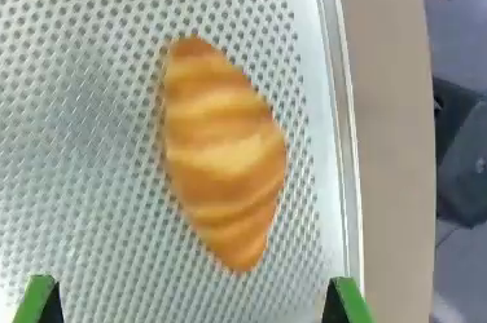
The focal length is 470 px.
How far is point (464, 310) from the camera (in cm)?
168.0
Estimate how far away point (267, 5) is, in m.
0.282
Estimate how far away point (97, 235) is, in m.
0.289
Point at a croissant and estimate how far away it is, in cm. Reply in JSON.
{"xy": [223, 135], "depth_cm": 24.4}
